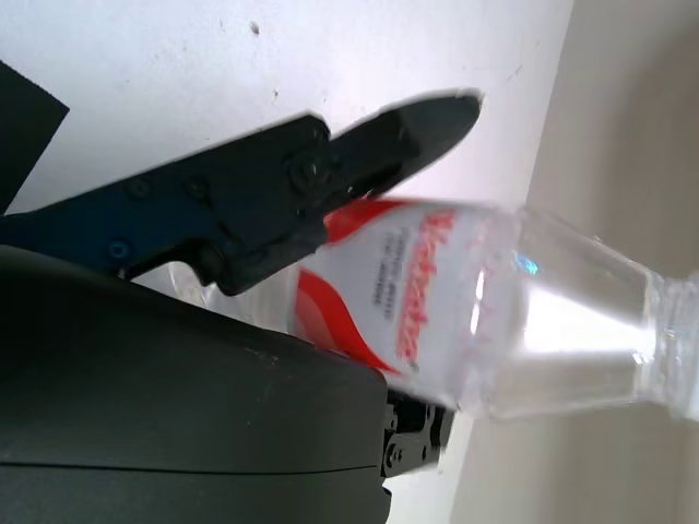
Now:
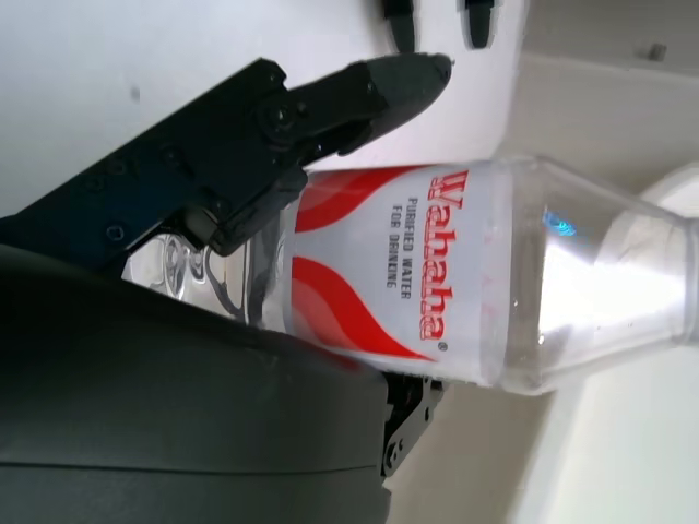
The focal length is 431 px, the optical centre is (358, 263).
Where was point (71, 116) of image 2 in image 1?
[210, 65]
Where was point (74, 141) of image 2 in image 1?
[219, 92]
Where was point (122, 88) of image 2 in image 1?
[242, 25]
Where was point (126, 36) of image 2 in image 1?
out of view
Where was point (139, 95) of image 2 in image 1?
[257, 29]
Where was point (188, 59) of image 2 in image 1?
out of view
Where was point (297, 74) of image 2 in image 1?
out of view
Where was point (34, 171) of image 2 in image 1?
[197, 132]
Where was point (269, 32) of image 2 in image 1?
out of view
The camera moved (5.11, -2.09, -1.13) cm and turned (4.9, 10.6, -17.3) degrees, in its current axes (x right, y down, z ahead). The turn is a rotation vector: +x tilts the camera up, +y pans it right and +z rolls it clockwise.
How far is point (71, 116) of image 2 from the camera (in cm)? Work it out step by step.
Same point in image 1: (210, 65)
Lens distortion: small
With the camera's turn undone = (210, 65) rotated by (-4.9, -10.6, 17.3) degrees = (188, 48)
Shift in x = 188 - 71 = 117 px
Pixels from centre = 188 - 358 = -170 px
Depth = (focal length * move right - pixels from centre * move ahead) / shift = (431 * 5.11 - (-170) * (-1.13)) / 117 = (2202.41 - 192.1) / 117 = 2010.31 / 117 = 17.2 cm
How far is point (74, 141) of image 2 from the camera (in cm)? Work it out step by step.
Same point in image 1: (219, 92)
Lens distortion: small
With the camera's turn undone = (219, 92) rotated by (-4.9, -10.6, 17.3) degrees = (188, 77)
Shift in x = 188 - 74 = 114 px
Pixels from centre = 188 - 358 = -170 px
Depth = (focal length * move right - pixels from centre * move ahead) / shift = (431 * 5.11 - (-170) * (-1.13)) / 114 = (2202.41 - 192.1) / 114 = 2010.31 / 114 = 17.6 cm
